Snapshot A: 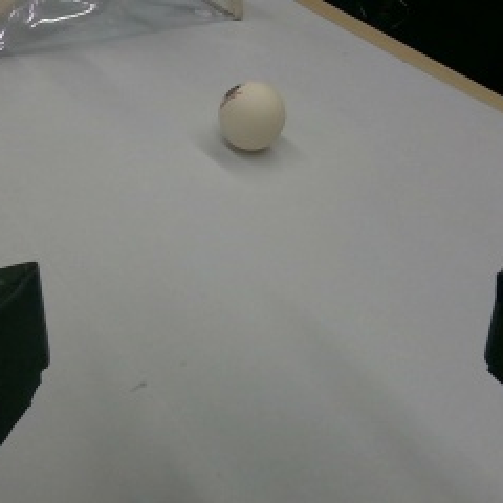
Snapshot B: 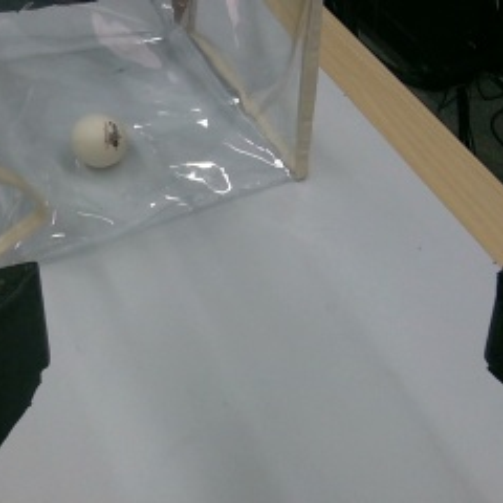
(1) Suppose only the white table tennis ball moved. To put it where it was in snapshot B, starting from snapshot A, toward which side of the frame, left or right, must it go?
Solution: Left
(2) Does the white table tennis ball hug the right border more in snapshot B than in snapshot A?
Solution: No
